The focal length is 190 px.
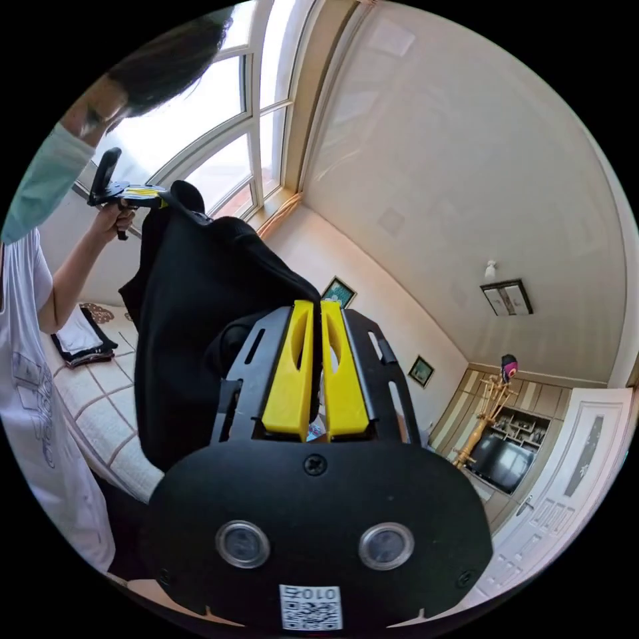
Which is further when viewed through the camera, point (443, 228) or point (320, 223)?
point (320, 223)

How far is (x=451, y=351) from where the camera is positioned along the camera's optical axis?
9.187ft

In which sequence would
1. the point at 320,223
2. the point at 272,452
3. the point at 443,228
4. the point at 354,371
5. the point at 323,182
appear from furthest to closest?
the point at 320,223, the point at 323,182, the point at 443,228, the point at 354,371, the point at 272,452

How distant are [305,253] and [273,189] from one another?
3.382 ft

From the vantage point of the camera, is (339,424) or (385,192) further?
(385,192)

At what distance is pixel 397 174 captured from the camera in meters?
1.292

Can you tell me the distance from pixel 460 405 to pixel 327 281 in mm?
3194

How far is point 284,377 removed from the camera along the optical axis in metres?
0.074

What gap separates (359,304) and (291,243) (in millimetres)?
1199

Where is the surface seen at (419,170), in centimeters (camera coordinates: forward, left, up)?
(109.5, -82.6, 129.4)

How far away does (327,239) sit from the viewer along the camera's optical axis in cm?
242.3

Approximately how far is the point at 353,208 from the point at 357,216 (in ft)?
0.415

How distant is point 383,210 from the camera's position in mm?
1749

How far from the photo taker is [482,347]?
2314mm

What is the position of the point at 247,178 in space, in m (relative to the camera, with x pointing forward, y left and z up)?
(1.510, 0.763, 1.540)

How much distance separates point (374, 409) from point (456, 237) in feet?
6.908

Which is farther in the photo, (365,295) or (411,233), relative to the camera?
(365,295)

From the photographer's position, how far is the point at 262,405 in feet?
0.211

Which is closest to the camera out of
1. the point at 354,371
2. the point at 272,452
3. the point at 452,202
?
the point at 272,452

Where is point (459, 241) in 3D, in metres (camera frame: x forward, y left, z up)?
(1.437, -1.381, 0.841)

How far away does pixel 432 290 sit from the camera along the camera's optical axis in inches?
89.38

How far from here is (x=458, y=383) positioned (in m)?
2.821

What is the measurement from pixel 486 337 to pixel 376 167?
8.708ft
